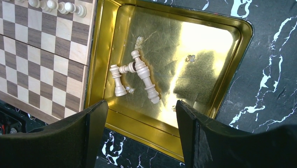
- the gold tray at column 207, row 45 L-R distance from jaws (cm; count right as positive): 8.3
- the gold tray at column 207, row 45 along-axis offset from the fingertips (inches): 3.1
